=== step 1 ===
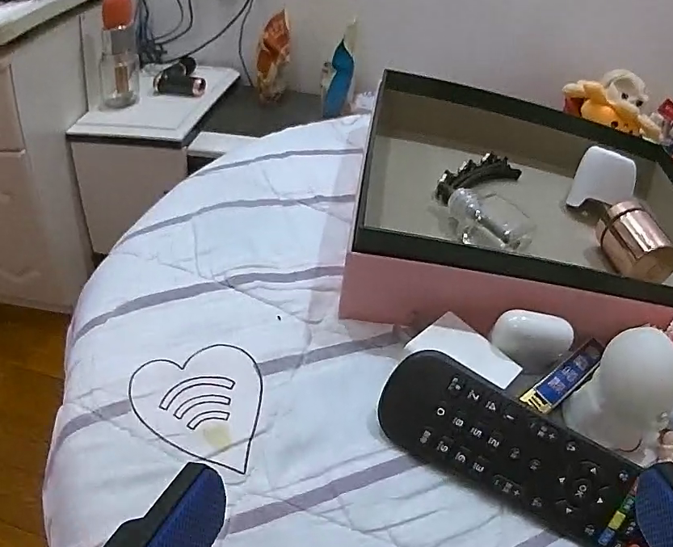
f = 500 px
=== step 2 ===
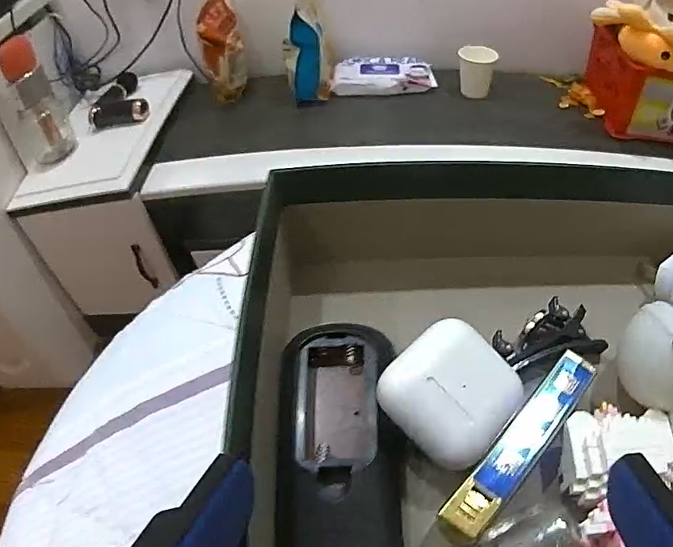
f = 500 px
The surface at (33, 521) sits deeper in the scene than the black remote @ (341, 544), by three centimetres.
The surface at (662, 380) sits fourteen centimetres from the camera.
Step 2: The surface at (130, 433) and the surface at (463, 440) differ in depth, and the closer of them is the surface at (463, 440).
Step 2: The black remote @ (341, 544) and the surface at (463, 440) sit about five centimetres from each other.
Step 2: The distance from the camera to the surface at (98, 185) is seventy-eight centimetres.
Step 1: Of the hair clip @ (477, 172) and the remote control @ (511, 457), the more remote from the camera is the hair clip.
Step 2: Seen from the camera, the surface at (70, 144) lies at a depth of eighty-five centimetres.
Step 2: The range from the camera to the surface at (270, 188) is nineteen centimetres.
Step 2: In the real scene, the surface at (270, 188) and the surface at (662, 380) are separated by sixteen centimetres, point to point.
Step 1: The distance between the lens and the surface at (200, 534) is ten centimetres.
